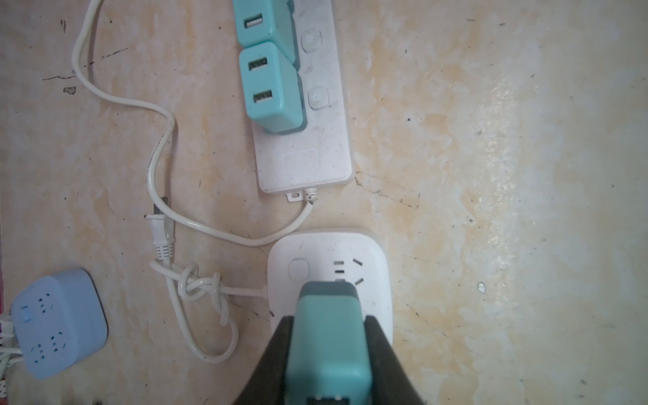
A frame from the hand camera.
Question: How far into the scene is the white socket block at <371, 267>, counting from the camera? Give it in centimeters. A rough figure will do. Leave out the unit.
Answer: 17

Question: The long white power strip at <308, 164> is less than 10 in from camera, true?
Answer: Yes.

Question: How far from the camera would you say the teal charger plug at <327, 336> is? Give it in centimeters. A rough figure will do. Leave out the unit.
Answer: 8

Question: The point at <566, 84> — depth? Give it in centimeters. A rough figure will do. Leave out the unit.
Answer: 16

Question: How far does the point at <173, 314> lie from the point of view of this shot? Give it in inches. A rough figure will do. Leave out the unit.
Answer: 10

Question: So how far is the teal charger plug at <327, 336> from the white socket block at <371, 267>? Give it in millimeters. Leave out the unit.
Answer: 96

